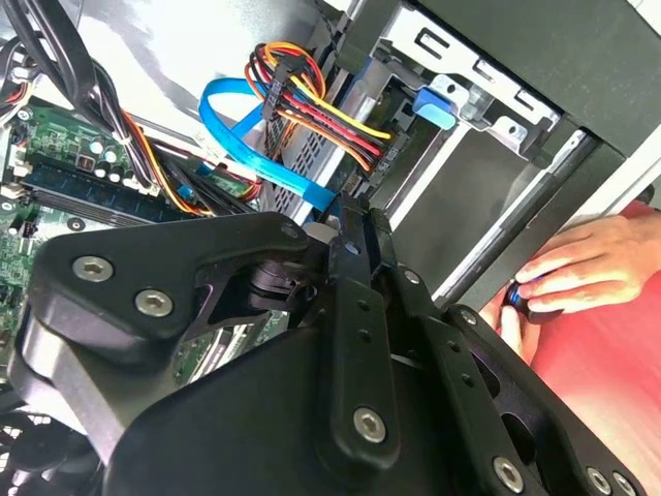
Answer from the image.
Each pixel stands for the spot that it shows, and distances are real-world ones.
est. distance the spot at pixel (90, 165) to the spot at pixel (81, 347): 25 centimetres
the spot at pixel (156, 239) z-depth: 9 centimetres
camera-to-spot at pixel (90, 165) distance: 28 centimetres
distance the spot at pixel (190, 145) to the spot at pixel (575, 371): 61 centimetres
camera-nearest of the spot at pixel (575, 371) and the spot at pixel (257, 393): The spot at pixel (257, 393)
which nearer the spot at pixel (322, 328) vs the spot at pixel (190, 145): The spot at pixel (322, 328)
